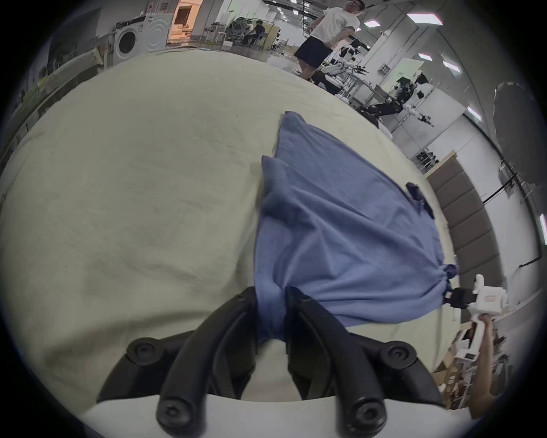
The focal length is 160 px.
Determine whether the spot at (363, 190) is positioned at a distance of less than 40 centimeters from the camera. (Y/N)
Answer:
Y
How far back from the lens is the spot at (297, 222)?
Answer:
14.4 centimeters
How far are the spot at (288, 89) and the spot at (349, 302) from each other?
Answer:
53.2 centimeters
